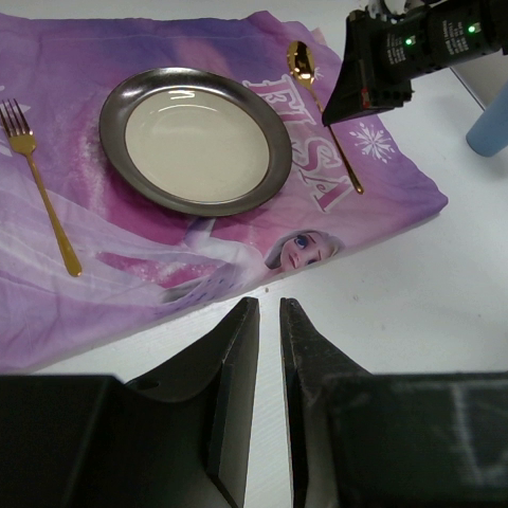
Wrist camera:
the plate real width: 0.22 meters.
further back: the purple ELSA placemat or the gold spoon: The gold spoon.
line length the purple ELSA placemat at pixel 155,261 to the plate at pixel 194,140: 0.17 meters.
viewer distance to the fork: 0.43 meters.
